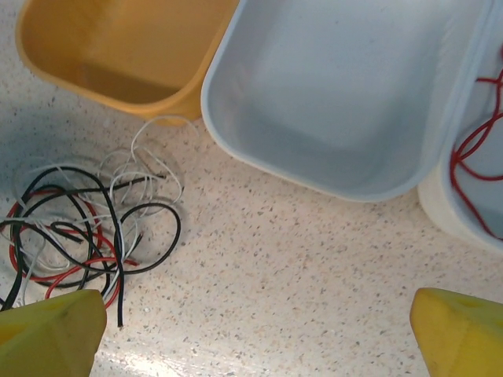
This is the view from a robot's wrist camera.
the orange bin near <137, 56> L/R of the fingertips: Left
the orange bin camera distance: 295 mm
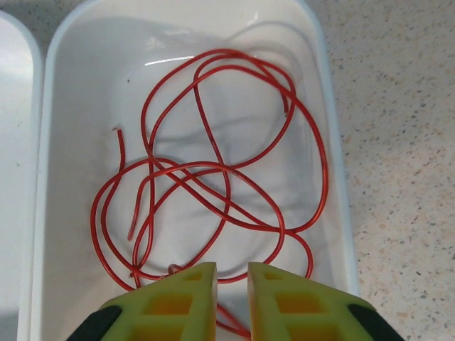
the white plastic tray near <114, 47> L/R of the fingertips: Left
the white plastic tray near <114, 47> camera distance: 198 mm
